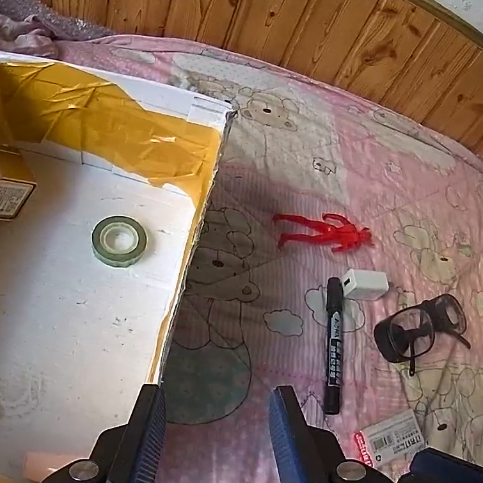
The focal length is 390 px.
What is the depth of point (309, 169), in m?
0.464
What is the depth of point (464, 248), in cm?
49.2
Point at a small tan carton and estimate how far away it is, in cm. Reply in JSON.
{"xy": [2, 180], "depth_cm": 27.9}
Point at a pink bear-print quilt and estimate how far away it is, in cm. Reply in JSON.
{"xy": [439, 167], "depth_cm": 57.4}
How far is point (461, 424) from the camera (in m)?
0.356
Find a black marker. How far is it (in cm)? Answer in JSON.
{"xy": [333, 346], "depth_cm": 34.6}
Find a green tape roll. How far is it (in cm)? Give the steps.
Position in the image: (119, 242)
Edge pixels: (91, 242), (146, 242)
Apparent size = 146 - 91 = 55 px
Real size ≈ 4.9 cm
Distance = focal length * real size / apparent size = 390 * 4.9 / 55 = 34.7 cm
